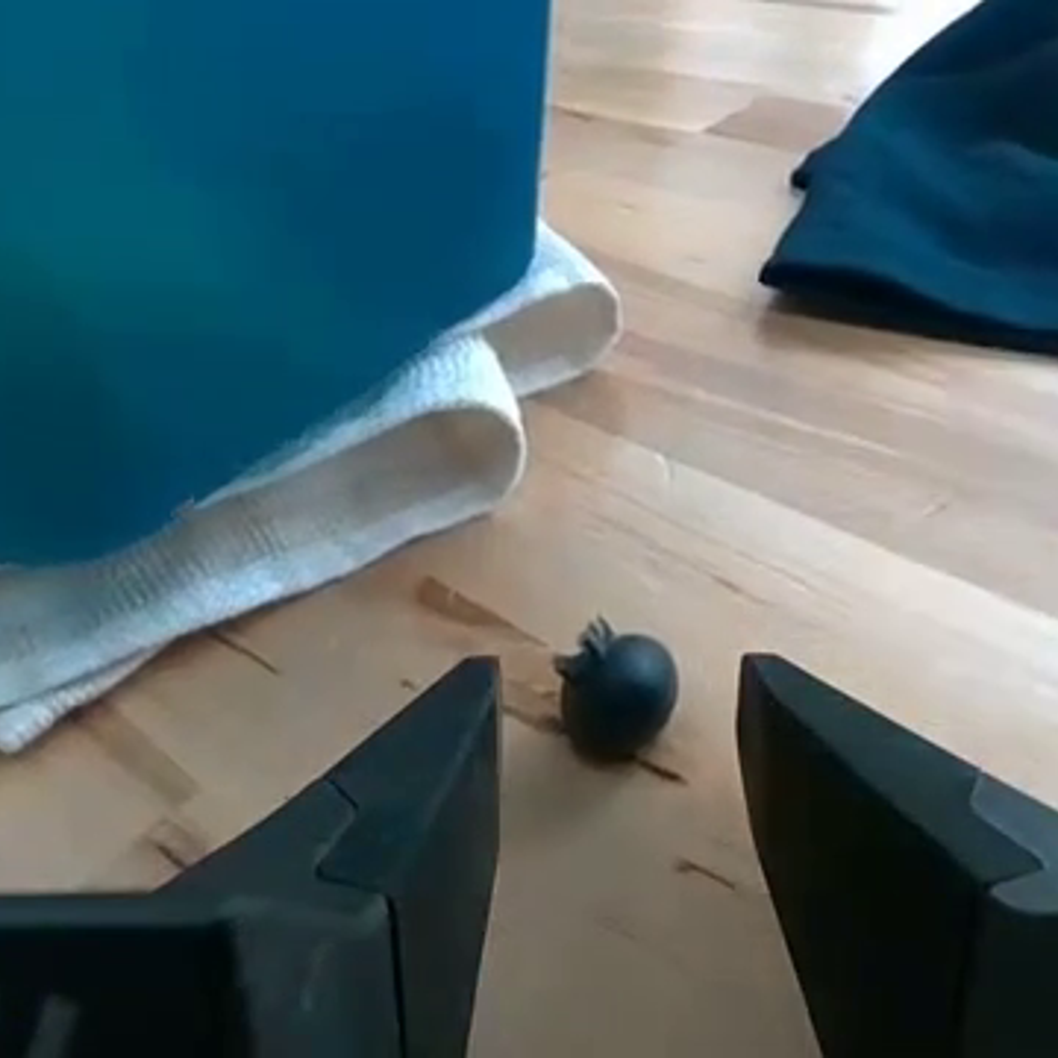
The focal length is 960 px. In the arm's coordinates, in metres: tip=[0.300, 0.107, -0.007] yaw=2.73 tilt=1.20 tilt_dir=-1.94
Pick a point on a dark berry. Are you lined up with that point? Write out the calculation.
Dark berry: at (618, 686)
Spot straight below the gripper: (638, 726)
Offset right in the picture ≈ -0.002 m
Offset up in the picture ≈ 0.005 m
Picture right, in the arm's axes = (cos(yaw), sin(yaw)) = (cos(2.73), sin(2.73)) = (-0.916, 0.400)
Picture up, in the arm's axes = (-sin(yaw), cos(yaw)) = (-0.400, -0.916)
Move = offset right × picture right + offset up × picture up = -0.002 × (-0.916, 0.400) + 0.005 × (-0.400, -0.916) = (0.000, -0.005) m
Target = tip + move = (0.300, 0.107) + (0.000, -0.005) = (0.300, 0.102) m
Distance to move = √(0.000² + (-0.005)²) = 0.005 m
Lined up (within 0.02 m)? 0.005 < 0.02, so yes
